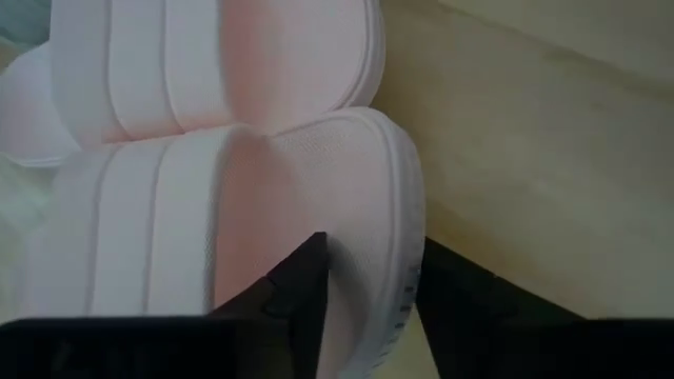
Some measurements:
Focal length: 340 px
Next: pixel <182, 217> or pixel <509, 105>, which is closer to the camera? Pretty sure it's pixel <182, 217>.
Pixel <112, 159> and pixel <502, 227>: which one is nearer to the camera? Pixel <112, 159> is closest.
Is it pixel <455, 103> or pixel <187, 175> that's closer to the camera? Pixel <187, 175> is closest.
Estimate the camera's range to pixel <142, 232>. Report lengths in cm. Close to 11.9 centimetres.
